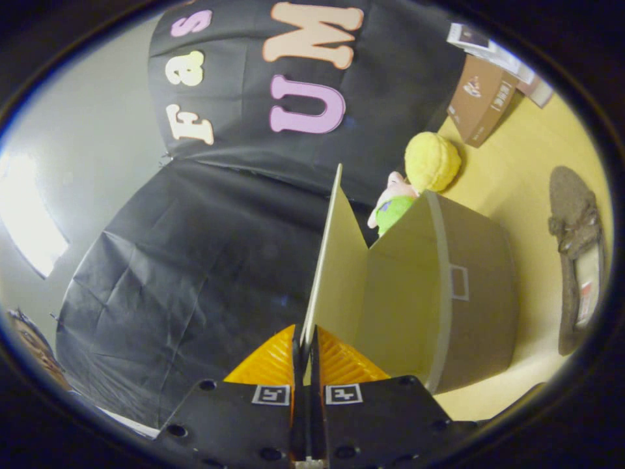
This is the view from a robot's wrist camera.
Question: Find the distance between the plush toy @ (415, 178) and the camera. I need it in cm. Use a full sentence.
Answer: Measured from the camera, the plush toy @ (415, 178) is 46.6 cm away.

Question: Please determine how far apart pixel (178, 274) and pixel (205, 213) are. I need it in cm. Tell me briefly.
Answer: The distance from pixel (178, 274) to pixel (205, 213) is 35.5 cm.

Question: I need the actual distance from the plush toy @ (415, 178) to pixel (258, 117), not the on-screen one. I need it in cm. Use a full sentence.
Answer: Measured in 3D, the distance from the plush toy @ (415, 178) to pixel (258, 117) is 74.9 cm.

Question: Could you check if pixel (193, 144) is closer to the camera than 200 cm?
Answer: Yes

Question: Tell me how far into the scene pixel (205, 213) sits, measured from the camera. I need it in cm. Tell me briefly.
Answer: The image puts pixel (205, 213) at a depth of 89.7 cm.

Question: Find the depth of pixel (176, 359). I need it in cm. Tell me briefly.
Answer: The scene depth at pixel (176, 359) is 47.5 cm.

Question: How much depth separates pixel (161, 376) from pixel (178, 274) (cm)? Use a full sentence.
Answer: From the viewpoint, pixel (178, 274) is farther than pixel (161, 376) by approximately 27.2 cm.

